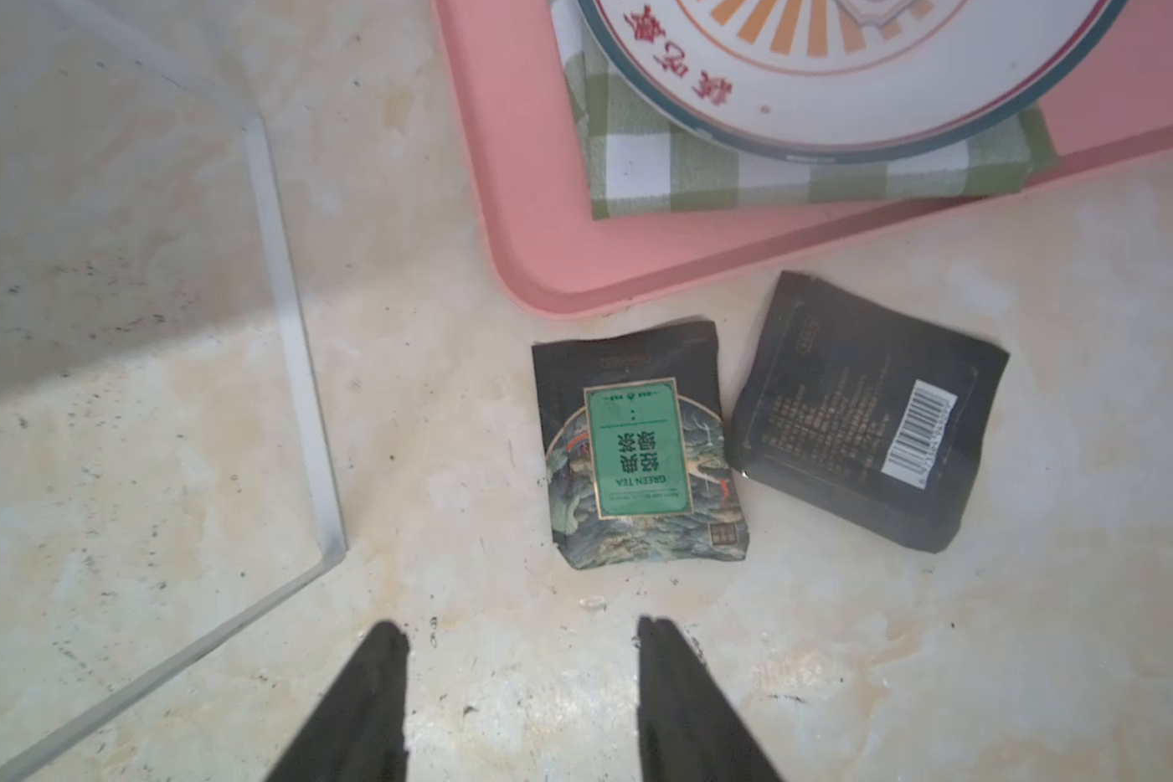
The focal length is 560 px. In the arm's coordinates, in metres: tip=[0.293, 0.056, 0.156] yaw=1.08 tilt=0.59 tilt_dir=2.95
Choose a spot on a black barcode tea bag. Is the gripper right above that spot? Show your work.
Black barcode tea bag: at (864, 411)
Spot straight below the gripper: (592, 481)
Gap right in the picture: about 0.103 m
Gap up in the picture: about 0.029 m
Picture right, in the arm's axes = (cos(yaw), sin(yaw)) = (cos(1.08), sin(1.08)) = (0.471, 0.882)
Picture up, in the arm's axes = (-sin(yaw), cos(yaw)) = (-0.882, 0.471)
Move = gap right * picture right + gap up * picture up = 0.103 * (0.471, 0.882) + 0.029 * (-0.882, 0.471) = (0.023, 0.105) m
Goal = tip + move = (0.293, 0.056) + (0.023, 0.105) = (0.316, 0.161) m
Distance to move = sqrt(0.023^2 + 0.105^2) = 0.107 m
Lined up (within 0.02 m)? 0.107 >= 0.02, so no
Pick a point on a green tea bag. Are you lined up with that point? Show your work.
Green tea bag: at (638, 447)
Spot straight below the gripper: (592, 481)
Gap right in the picture: about 0.018 m
Gap up in the picture: about 0.013 m
Picture right, in the arm's axes = (cos(yaw), sin(yaw)) = (cos(1.08), sin(1.08)) = (0.471, 0.882)
Picture up, in the arm's axes = (-sin(yaw), cos(yaw)) = (-0.882, 0.471)
Move = gap right * picture right + gap up * picture up = 0.018 * (0.471, 0.882) + 0.013 * (-0.882, 0.471) = (-0.003, 0.022) m
Goal = tip + move = (0.293, 0.056) + (-0.003, 0.022) = (0.290, 0.078) m
Distance to move = sqrt((-0.003)^2 + 0.022^2) = 0.022 m
Lined up (within 0.02 m)? 0.022 >= 0.02, so no
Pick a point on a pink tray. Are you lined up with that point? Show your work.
Pink tray: at (491, 125)
Spot straight below the gripper: (592, 481)
Gap right in the picture: about -0.045 m
Gap up in the picture: about 0.141 m
Picture right, in the arm's axes = (cos(yaw), sin(yaw)) = (cos(1.08), sin(1.08)) = (0.471, 0.882)
Picture up, in the arm's axes = (-sin(yaw), cos(yaw)) = (-0.882, 0.471)
Move = gap right * picture right + gap up * picture up = -0.045 * (0.471, 0.882) + 0.141 * (-0.882, 0.471) = (-0.146, 0.027) m
Goal = tip + move = (0.293, 0.056) + (-0.146, 0.027) = (0.147, 0.083) m
Distance to move = sqrt((-0.146)^2 + 0.027^2) = 0.148 m
Lined up (within 0.02 m)? 0.148 >= 0.02, so no
